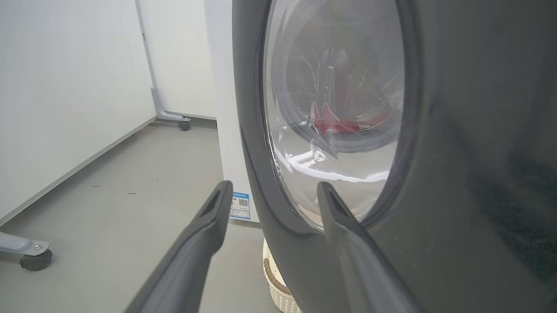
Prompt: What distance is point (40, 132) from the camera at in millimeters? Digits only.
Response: 646

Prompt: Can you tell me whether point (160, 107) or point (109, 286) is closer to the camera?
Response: point (109, 286)

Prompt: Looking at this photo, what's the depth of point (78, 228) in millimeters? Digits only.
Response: 570

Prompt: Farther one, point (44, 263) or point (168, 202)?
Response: point (168, 202)

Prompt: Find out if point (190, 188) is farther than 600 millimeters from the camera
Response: yes

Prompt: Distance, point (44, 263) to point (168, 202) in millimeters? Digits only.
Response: 304

